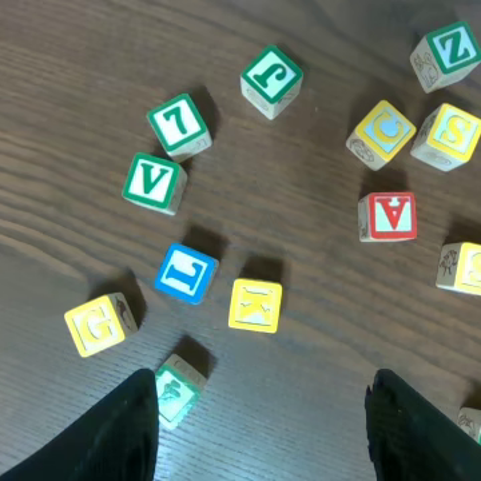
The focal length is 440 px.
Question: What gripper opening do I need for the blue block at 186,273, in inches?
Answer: about 1.2 in

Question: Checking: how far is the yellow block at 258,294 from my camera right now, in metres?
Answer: about 0.266 m

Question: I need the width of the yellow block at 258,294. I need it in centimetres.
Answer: about 2.9 cm

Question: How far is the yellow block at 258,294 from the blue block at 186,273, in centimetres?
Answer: about 4.6 cm

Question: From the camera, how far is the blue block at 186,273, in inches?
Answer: about 10.5 in

